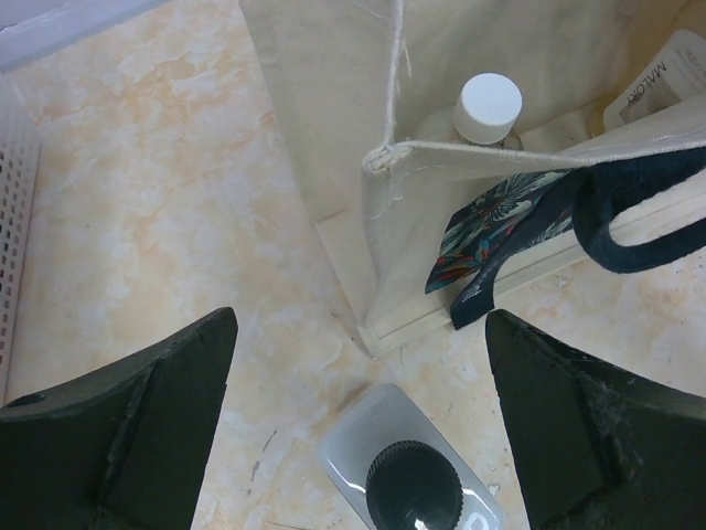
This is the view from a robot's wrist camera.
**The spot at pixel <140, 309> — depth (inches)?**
I'd say 13.8 inches.

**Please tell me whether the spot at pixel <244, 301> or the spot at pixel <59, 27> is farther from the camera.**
The spot at pixel <59, 27>, by depth.

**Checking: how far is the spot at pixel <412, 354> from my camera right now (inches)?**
The depth is 13.4 inches.

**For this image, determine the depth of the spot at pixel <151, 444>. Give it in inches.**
I'd say 3.6 inches.

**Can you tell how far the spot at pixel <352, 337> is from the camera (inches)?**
Looks like 13.6 inches.

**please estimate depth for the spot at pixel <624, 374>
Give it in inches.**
I'd say 3.5 inches.

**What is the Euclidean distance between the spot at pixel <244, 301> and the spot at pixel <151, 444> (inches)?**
Around 10.4 inches.

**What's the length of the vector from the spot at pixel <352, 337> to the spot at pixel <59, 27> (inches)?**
The distance is about 16.6 inches.

